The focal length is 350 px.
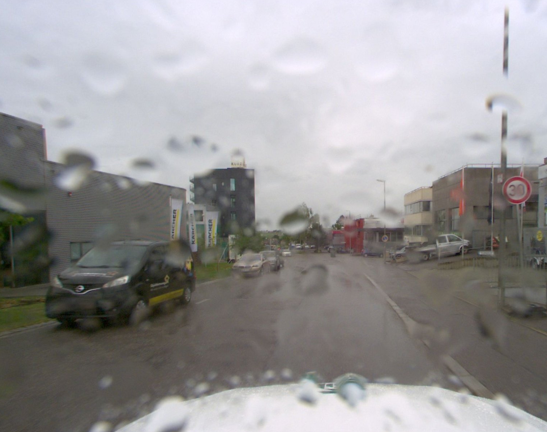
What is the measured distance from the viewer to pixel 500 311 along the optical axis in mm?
7042

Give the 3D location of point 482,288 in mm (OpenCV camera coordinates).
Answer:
(6995, 2356, 10609)

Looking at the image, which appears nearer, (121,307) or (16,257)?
(121,307)

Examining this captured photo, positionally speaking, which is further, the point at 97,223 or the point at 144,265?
the point at 97,223

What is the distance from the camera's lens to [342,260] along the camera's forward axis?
41.6 m

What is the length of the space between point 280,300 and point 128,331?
458cm

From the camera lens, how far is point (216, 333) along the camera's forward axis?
21.4ft

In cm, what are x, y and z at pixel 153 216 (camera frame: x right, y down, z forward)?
(-1051, 18, 3402)

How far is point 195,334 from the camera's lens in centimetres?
648

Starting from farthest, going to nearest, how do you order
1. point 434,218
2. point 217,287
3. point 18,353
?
point 434,218
point 217,287
point 18,353

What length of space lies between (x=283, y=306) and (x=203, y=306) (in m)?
2.36

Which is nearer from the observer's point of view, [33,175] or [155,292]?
[155,292]

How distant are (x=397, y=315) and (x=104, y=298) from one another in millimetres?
6228

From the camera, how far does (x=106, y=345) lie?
238 inches

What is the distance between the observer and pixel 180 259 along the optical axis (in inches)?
403

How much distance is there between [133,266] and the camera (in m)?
8.14

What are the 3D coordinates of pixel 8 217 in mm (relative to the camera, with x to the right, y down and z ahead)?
(-6024, 91, 9306)

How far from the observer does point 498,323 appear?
6057mm

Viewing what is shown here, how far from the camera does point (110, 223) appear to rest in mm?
29238

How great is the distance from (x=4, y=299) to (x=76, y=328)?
36.0 feet

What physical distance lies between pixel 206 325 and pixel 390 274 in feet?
46.2

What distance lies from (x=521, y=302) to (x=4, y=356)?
1195 centimetres

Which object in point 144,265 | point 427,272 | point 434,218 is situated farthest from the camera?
point 434,218
